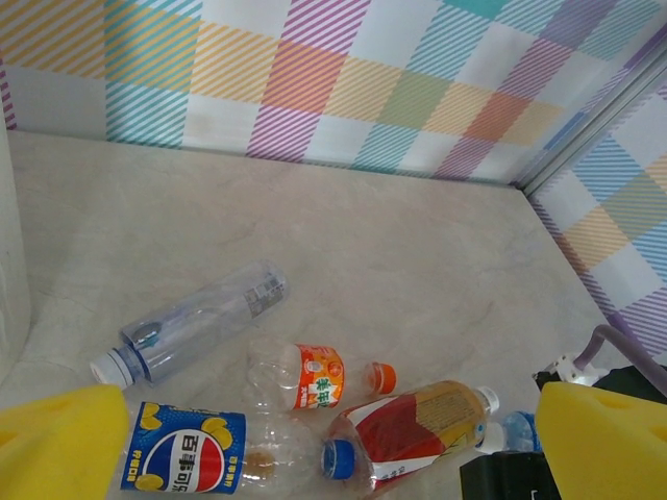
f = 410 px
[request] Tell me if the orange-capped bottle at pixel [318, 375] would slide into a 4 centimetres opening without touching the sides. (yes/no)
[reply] No
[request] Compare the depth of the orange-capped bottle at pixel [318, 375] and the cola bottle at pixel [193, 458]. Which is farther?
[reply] orange-capped bottle
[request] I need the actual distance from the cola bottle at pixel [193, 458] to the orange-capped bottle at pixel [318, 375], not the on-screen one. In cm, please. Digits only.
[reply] 11.8
